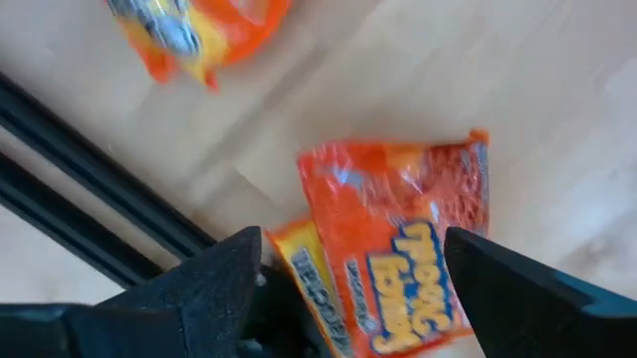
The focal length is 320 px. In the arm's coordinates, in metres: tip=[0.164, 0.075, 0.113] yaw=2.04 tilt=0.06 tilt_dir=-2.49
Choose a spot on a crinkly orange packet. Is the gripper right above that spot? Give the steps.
Crinkly orange packet: at (390, 192)
Where the gripper would land: (341, 179)
Offset right in the picture ≈ 0.027 m
Offset up in the picture ≈ -0.007 m
Picture right, in the arm's axes = (cos(yaw), sin(yaw)) = (cos(2.04), sin(2.04)) = (-0.452, 0.892)
Picture up, in the arm's axes = (-sin(yaw), cos(yaw)) = (-0.892, -0.452)
Move = offset right × picture right + offset up × picture up = 0.027 × (-0.452, 0.892) + (-0.007) × (-0.892, -0.452) = (-0.006, 0.027) m
Target = tip + move = (0.164, 0.075) + (-0.006, 0.027) = (0.158, 0.102) m
Length of the move = √((-0.006)² + 0.027²) = 0.028 m
Lined up (within 0.02 m)? 0.028 ≥ 0.02, so no
